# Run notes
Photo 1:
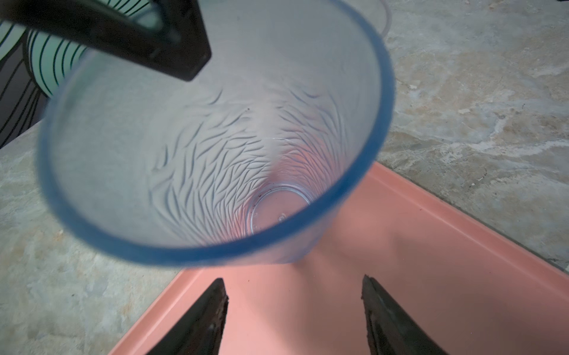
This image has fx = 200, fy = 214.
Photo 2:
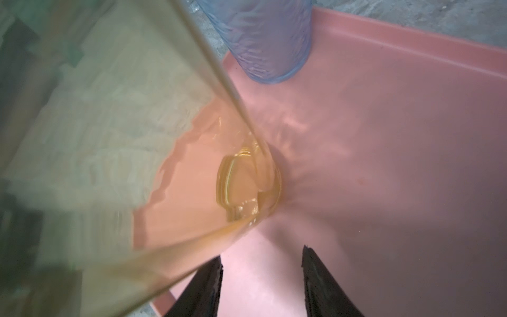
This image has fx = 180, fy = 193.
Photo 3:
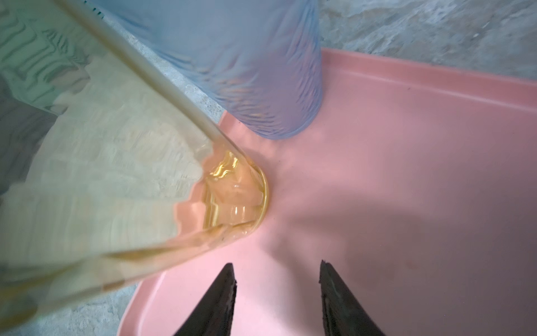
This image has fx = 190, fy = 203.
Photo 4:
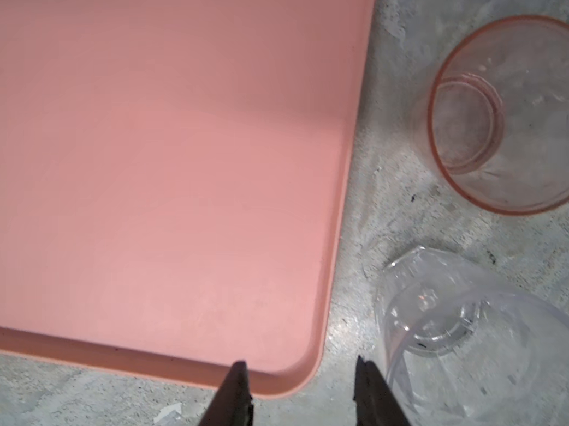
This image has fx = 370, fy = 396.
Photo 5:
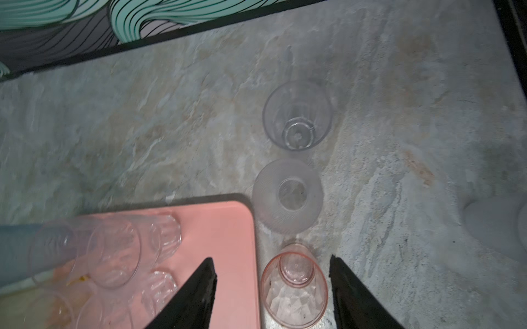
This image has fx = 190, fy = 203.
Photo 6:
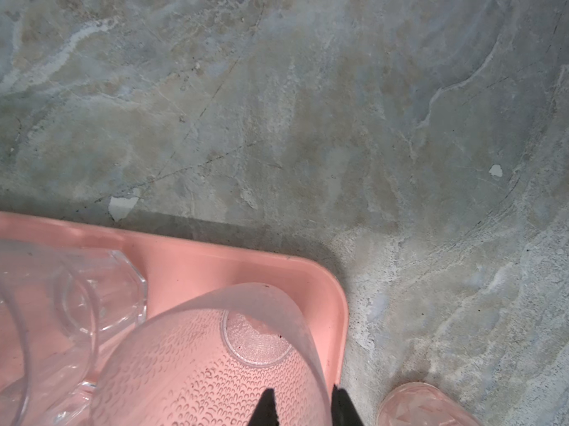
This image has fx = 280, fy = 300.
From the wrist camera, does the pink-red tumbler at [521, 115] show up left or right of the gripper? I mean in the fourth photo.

Right

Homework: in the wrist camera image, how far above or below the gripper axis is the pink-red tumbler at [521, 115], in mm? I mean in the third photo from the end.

17 millimetres up

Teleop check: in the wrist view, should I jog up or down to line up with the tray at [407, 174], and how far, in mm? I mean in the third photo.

32 millimetres up

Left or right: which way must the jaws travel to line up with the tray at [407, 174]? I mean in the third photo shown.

Right

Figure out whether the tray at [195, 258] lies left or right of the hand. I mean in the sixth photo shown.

Left

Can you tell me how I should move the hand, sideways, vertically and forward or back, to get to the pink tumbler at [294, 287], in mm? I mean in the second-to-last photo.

29 millimetres right; 130 millimetres down; 70 millimetres forward

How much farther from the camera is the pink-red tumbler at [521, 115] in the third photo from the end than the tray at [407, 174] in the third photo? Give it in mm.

108 millimetres

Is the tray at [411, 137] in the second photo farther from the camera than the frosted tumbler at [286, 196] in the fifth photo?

No

